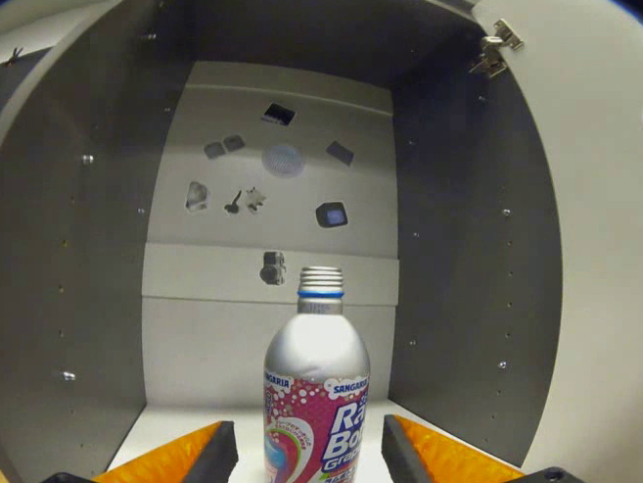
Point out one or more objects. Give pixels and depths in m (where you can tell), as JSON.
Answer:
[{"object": "cabinet door", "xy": [642, 299]}, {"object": "bottle", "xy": [317, 416], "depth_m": 0.132}, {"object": "white shelf", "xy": [163, 431], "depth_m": 0.224}]

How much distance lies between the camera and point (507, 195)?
0.26 m

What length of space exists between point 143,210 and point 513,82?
0.44 metres

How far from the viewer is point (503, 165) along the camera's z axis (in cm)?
26.4

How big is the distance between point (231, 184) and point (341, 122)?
0.21 m

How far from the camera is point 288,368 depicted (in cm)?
14.4

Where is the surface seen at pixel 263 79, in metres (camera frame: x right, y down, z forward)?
(-0.088, -0.302, 0.440)

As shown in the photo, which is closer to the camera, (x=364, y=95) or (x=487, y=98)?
(x=487, y=98)

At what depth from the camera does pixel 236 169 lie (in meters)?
0.39

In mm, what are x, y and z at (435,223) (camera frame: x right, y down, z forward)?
(137, -27, 361)

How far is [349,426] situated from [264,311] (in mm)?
241

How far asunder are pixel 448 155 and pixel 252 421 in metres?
0.42

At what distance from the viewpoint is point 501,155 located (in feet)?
0.87

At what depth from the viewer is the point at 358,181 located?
445 mm

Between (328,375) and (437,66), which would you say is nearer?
(328,375)

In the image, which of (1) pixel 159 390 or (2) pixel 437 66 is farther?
(2) pixel 437 66

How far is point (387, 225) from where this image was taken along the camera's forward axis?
1.447 feet

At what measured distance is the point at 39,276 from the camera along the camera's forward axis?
0.400 ft
